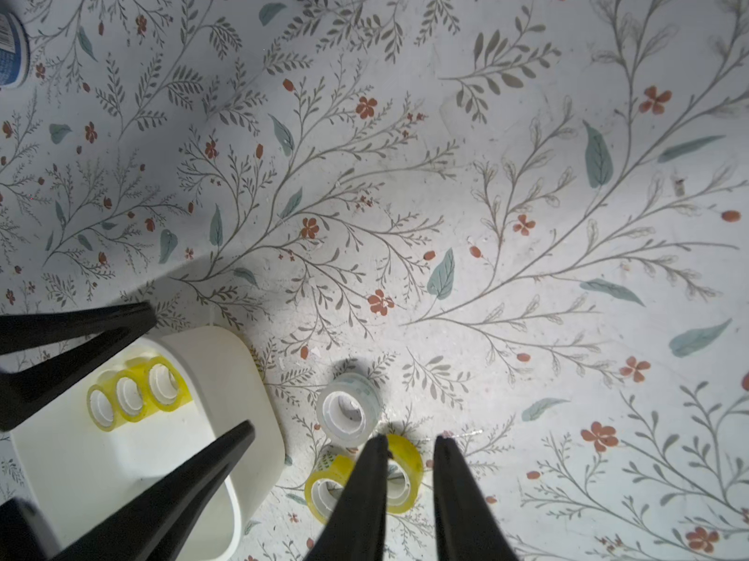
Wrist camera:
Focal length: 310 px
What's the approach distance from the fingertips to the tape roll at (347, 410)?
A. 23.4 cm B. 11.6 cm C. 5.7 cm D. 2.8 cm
B
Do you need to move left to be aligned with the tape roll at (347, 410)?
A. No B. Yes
B
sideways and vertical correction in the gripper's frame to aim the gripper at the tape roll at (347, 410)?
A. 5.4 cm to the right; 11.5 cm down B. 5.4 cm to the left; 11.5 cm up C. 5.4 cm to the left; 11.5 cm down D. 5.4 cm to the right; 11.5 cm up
C
